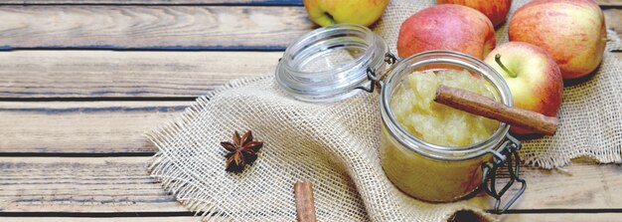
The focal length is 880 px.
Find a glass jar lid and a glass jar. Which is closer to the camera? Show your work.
Glass jar lid: at (330, 63), depth ≈ 67.7 cm
Glass jar: at (398, 147), depth ≈ 57.2 cm
Comparison: 57.2 < 67.7
Answer: glass jar
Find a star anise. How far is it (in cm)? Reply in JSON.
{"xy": [240, 151], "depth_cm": 63.1}
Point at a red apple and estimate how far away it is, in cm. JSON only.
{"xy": [446, 31], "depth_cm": 63.9}
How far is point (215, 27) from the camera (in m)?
0.736
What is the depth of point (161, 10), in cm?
75.3
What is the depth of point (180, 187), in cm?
63.2
